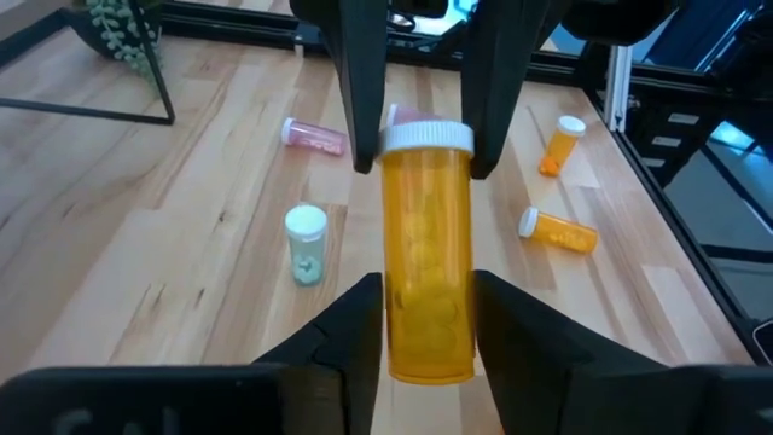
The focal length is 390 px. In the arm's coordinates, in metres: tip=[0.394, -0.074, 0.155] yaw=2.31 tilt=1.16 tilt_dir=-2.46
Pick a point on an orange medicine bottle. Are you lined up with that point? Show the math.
Orange medicine bottle: pixel (425, 157)
Going straight down, the gripper lands at: (426, 289)
Offset right in the image ≈ -0.007 m
Offset up in the image ≈ 0.012 m
Image right, in the arm's axes = (cos(yaw), sin(yaw)) = (cos(2.31), sin(2.31)) = (-0.674, 0.739)
Image up, in the arm's axes = (-sin(yaw), cos(yaw)) = (-0.739, -0.674)
Move = offset right × image right + offset up × image up = -0.007 × (-0.674, 0.739) + 0.012 × (-0.739, -0.674) = (-0.004, -0.013) m
Goal = tip + move = (0.394, -0.074) + (-0.004, -0.013) = (0.390, -0.087) m
Distance to move = √((-0.004)² + (-0.013)²) = 0.014 m
Lined up (within 0.02 m)? 0.014 < 0.02, so yes
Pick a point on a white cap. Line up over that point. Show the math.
White cap: pixel (304, 218)
Going straight down, the gripper lands at: (426, 289)
Offset right in the image ≈ -0.054 m
Offset up in the image ≈ 0.119 m
Image right, in the arm's axes = (cos(yaw), sin(yaw)) = (cos(2.31), sin(2.31)) = (-0.674, 0.739)
Image up, in the arm's axes = (-sin(yaw), cos(yaw)) = (-0.739, -0.674)
Move = offset right × image right + offset up × image up = -0.054 × (-0.674, 0.739) + 0.119 × (-0.739, -0.674) = (-0.052, -0.120) m
Goal = tip + move = (0.394, -0.074) + (-0.052, -0.120) = (0.342, -0.194) m
Distance to move = √((-0.052)² + (-0.120)²) = 0.131 m
Lined up already (within 0.02 m)? 0.131 ≥ 0.02, so no
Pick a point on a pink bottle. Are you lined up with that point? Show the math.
Pink bottle: pixel (302, 134)
Going straight down, the gripper lands at: (426, 289)
Offset right in the image ≈ -0.081 m
Offset up in the image ≈ 0.274 m
Image right, in the arm's axes = (cos(yaw), sin(yaw)) = (cos(2.31), sin(2.31)) = (-0.674, 0.739)
Image up, in the arm's axes = (-sin(yaw), cos(yaw)) = (-0.739, -0.674)
Move = offset right × image right + offset up × image up = -0.081 × (-0.674, 0.739) + 0.274 × (-0.739, -0.674) = (-0.148, -0.245) m
Goal = tip + move = (0.394, -0.074) + (-0.148, -0.245) = (0.246, -0.319) m
Distance to move = √((-0.148)² + (-0.245)²) = 0.286 m
Lined up (within 0.02 m)? 0.286 ≥ 0.02, so no
